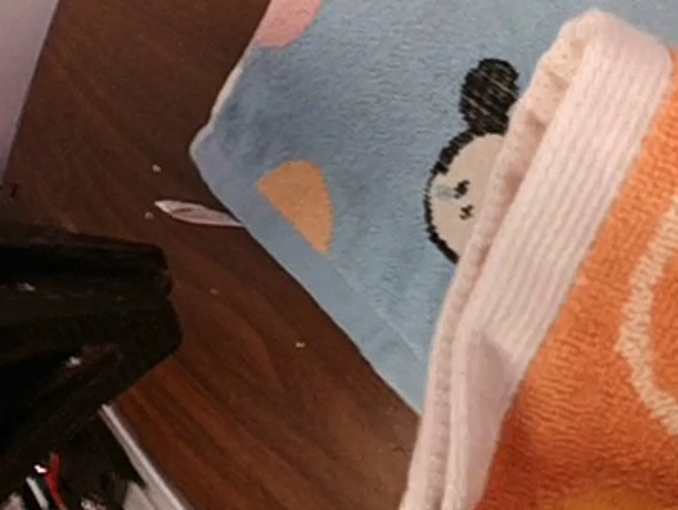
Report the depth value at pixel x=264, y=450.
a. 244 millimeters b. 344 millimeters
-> a. 244 millimeters
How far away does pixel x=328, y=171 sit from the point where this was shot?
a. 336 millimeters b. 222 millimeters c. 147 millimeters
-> b. 222 millimeters
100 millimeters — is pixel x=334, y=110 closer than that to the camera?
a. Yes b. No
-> b. No
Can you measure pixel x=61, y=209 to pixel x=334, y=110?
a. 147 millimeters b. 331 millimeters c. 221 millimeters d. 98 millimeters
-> c. 221 millimeters
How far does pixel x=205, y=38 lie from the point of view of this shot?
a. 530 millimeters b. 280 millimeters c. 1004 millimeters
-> b. 280 millimeters
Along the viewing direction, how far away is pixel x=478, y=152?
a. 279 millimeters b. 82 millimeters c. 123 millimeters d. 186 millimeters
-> d. 186 millimeters
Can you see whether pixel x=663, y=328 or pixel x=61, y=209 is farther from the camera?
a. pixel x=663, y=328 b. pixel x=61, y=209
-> b. pixel x=61, y=209
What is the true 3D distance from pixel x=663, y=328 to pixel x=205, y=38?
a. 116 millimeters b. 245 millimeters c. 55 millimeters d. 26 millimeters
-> b. 245 millimeters
